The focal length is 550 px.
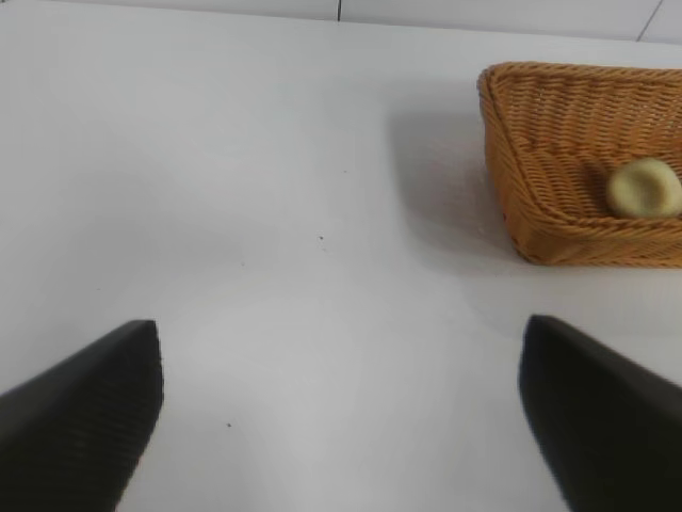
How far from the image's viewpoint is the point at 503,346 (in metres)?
0.413

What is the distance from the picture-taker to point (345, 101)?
0.575 meters

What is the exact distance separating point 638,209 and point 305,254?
0.923ft

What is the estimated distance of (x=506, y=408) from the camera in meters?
0.383

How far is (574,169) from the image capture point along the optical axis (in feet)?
1.710

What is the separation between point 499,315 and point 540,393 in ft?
1.068

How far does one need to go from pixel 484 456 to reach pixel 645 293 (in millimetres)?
205

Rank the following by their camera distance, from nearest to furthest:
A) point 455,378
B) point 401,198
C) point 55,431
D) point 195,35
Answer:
point 55,431 → point 455,378 → point 401,198 → point 195,35

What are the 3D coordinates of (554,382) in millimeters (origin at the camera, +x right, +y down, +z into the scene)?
(40, 27, 108)

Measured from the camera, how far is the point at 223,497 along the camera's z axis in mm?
329

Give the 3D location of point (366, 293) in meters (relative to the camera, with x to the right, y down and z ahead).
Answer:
(0.014, 0.041, 0.429)

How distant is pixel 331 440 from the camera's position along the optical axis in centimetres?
35.7

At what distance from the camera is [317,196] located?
487 mm

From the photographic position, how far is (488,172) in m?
0.532

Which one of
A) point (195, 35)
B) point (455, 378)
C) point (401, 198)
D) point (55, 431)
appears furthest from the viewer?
point (195, 35)

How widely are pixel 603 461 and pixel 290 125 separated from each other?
486mm

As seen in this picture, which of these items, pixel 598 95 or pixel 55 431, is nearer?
pixel 55 431

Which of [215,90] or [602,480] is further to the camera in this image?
[215,90]

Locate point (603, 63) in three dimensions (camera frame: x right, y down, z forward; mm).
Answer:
(310, -216, 672)

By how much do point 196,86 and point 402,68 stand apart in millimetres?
226

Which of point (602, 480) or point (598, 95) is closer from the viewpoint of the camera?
point (602, 480)

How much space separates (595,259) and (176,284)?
331mm

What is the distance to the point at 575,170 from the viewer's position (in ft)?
1.711
